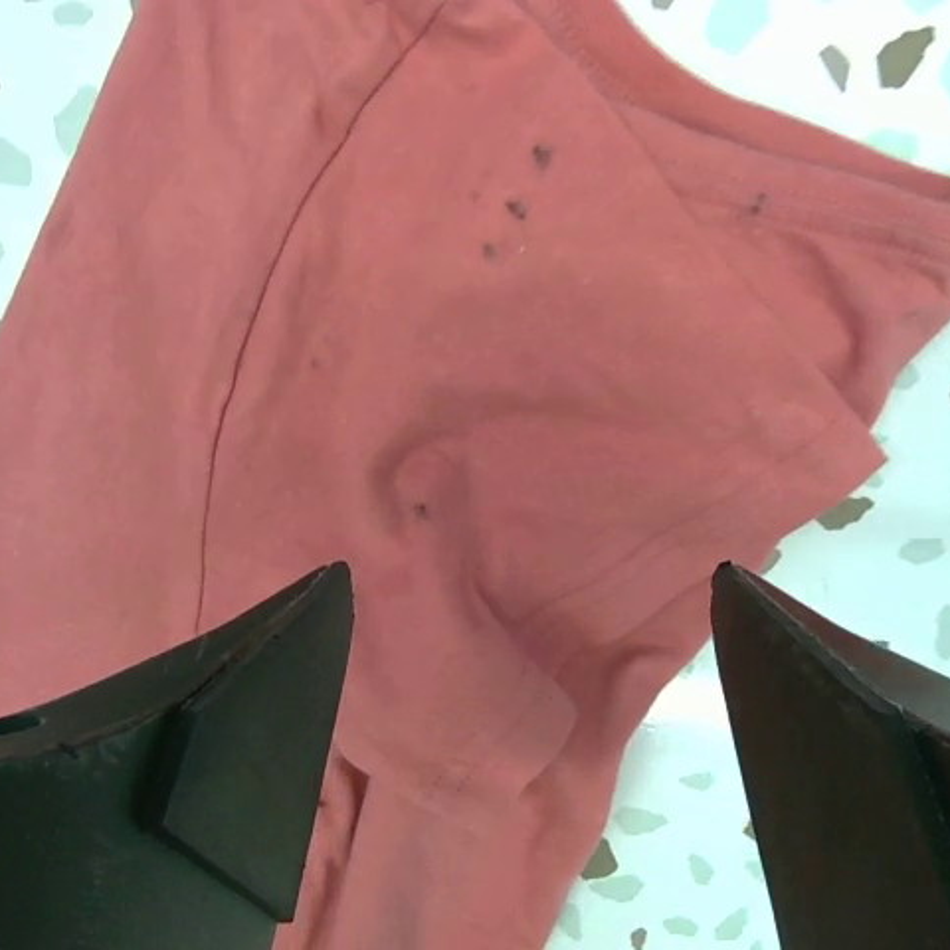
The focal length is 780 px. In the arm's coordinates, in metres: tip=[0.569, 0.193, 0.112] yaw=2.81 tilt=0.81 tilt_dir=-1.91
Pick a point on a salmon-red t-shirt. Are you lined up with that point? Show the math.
Salmon-red t-shirt: pixel (434, 295)
Spot straight below the gripper: (528, 526)
Error right in the picture ~ -0.028 m
Error up in the picture ~ 0.070 m
Picture right, in the arm's axes = (cos(yaw), sin(yaw)) = (cos(2.81), sin(2.81)) = (-0.946, 0.326)
Picture up, in the arm's axes = (-sin(yaw), cos(yaw)) = (-0.326, -0.946)
Move = error right * picture right + error up * picture up = -0.028 * (-0.946, 0.326) + 0.070 * (-0.326, -0.946) = (0.004, -0.075) m
New position = tip + move = (0.569, 0.193) + (0.004, -0.075) = (0.573, 0.118) m
Length of the move = sqrt(0.004**2 + (-0.075)**2) = 0.075 m
Lined up (within 0.02 m)? 0.075 >= 0.02, so no
